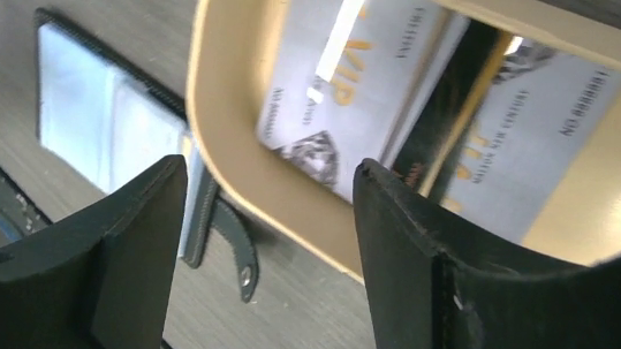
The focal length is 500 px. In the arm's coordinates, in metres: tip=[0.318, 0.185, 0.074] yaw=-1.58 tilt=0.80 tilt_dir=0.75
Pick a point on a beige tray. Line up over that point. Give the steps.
Beige tray: at (603, 217)
Going straight down, the gripper lands at: (340, 123)
Gap right in the image ≈ 0.086 m
Gap up in the image ≈ -0.014 m
Image right, in the arm's axes = (cos(yaw), sin(yaw)) = (cos(-1.58), sin(-1.58)) = (-0.009, -1.000)
Image up, in the arm's axes = (-sin(yaw), cos(yaw)) = (1.000, -0.009)
Move = gap right × image right + gap up × image up = 0.086 × (-0.009, -1.000) + (-0.014) × (1.000, -0.009) = (-0.015, -0.086) m
New position = tip + move = (0.318, 0.185) + (-0.015, -0.086) = (0.303, 0.099) m
Distance to move = √((-0.015)² + (-0.086)²) = 0.087 m
Lined up already (within 0.02 m)? 0.087 ≥ 0.02, so no
